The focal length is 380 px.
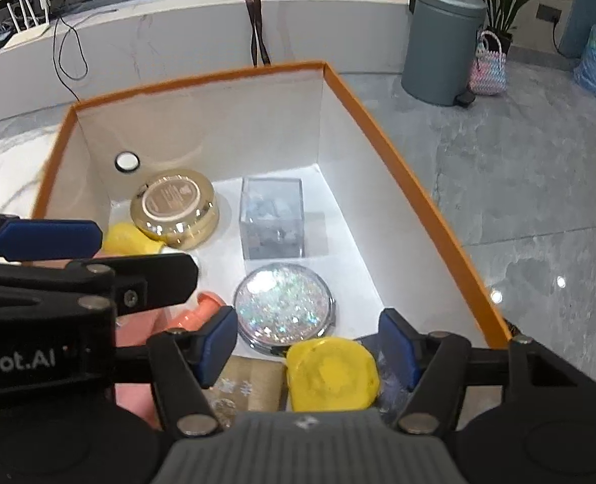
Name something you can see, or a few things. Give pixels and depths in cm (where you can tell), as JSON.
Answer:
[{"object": "glittery round compact", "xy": [284, 310], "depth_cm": 25.7}, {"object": "clear cube", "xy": [271, 217]}, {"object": "orange-rimmed white box", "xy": [396, 159], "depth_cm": 20.7}, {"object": "gold round tin", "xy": [174, 208], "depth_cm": 29.3}, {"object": "yellow round case", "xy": [333, 373], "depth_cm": 19.7}]

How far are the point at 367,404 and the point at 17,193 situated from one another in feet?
1.377

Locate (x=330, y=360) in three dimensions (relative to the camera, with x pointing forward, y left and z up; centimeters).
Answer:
(20.1, -1.8, -6.5)

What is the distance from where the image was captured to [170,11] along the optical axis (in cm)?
104.8

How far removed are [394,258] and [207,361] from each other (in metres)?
0.168

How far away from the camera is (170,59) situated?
1.185 metres

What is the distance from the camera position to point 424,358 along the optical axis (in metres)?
0.091

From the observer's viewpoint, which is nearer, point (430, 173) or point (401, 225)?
point (401, 225)

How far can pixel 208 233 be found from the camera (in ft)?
1.008

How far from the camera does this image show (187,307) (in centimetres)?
27.0

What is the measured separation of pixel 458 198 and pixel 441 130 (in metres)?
0.311

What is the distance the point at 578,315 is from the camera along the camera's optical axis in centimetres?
69.2

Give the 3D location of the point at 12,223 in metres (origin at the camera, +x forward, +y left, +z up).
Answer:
(0.126, 0.120, 0.006)

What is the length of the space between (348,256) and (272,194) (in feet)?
0.257

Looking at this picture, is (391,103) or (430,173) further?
(391,103)

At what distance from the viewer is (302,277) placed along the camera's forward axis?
10.80 inches

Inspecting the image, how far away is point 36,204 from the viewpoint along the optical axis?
177mm

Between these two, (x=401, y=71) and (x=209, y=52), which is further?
(x=401, y=71)
